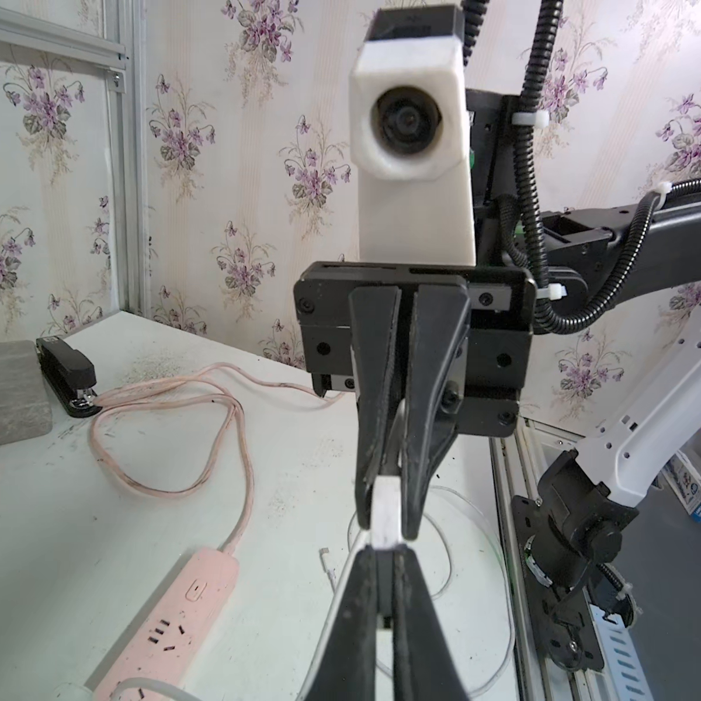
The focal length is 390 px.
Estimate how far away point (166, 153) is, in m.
0.682
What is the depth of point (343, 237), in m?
0.698
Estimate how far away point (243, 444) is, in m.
0.526
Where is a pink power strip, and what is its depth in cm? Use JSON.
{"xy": [158, 655], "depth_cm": 29.7}
